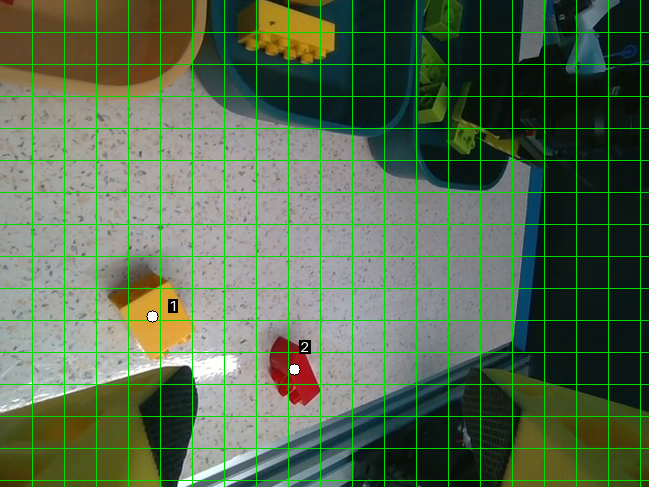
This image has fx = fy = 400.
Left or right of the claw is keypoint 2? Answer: Left.
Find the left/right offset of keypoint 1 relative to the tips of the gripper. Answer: Left 4.1 in.
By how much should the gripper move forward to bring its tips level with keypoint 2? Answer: 6.4 in.
